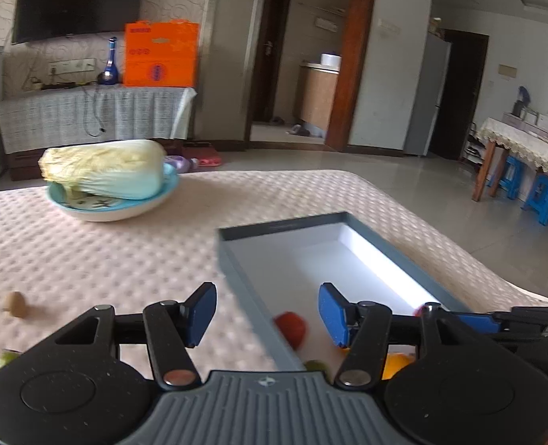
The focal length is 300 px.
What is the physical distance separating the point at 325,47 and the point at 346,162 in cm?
183.6

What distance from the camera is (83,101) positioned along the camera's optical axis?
50.28 inches

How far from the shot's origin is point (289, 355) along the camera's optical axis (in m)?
0.177

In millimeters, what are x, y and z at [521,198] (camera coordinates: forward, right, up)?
(2603, 2939, 275)

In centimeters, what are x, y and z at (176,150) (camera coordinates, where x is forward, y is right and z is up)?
(166.6, -57.9, 42.7)

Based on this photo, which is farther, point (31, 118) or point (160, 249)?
point (31, 118)

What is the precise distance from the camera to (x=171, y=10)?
153.7 cm

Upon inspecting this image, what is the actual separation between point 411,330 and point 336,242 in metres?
0.292

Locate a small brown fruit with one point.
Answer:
(16, 305)

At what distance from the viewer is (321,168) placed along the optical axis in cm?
225.8

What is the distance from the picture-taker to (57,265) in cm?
25.6

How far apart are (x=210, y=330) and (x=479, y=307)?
12.30 inches

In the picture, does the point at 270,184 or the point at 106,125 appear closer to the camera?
the point at 270,184

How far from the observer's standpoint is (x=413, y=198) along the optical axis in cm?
204.3

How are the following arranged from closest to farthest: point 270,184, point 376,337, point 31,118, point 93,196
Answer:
point 376,337
point 93,196
point 270,184
point 31,118

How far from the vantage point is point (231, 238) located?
0.304 m

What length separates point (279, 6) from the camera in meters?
2.796

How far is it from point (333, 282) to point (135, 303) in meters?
0.200
